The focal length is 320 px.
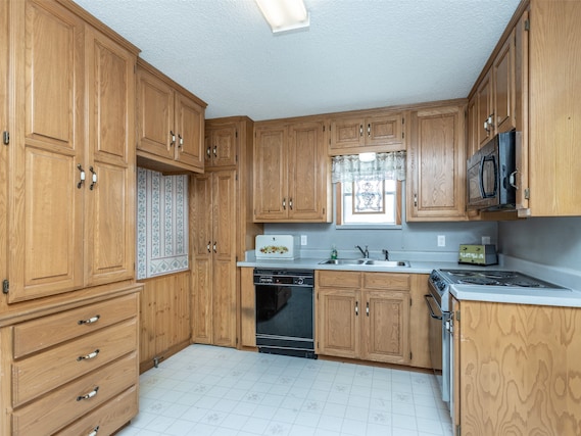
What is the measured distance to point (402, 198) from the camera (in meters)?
3.30

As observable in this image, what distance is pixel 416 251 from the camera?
3.24 meters

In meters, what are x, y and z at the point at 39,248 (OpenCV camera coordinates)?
(-1.15, 0.14, 1.46)

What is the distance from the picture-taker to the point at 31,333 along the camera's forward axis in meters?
1.39

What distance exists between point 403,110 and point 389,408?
8.08 ft

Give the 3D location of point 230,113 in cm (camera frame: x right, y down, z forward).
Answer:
(-60, -104, 323)

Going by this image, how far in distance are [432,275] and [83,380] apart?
2.37 metres

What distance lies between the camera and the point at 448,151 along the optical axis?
9.55ft

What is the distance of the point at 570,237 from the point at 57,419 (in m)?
2.78

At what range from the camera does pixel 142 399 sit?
231 centimetres

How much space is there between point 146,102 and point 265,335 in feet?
7.53

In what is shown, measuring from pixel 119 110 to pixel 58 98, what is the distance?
1.27 feet

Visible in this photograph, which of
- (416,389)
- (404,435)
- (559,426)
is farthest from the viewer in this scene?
(416,389)

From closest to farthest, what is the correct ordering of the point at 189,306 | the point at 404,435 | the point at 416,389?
the point at 404,435, the point at 416,389, the point at 189,306

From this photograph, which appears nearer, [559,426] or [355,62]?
[559,426]

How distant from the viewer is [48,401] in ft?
4.79

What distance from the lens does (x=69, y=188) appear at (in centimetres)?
160

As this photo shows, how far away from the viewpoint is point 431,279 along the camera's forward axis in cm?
253

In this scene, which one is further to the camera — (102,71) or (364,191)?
(364,191)

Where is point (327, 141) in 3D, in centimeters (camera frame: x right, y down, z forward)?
(37, -77, 323)

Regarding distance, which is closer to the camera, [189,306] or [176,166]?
[176,166]

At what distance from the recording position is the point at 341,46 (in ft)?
6.52

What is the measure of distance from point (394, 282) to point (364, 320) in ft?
1.44
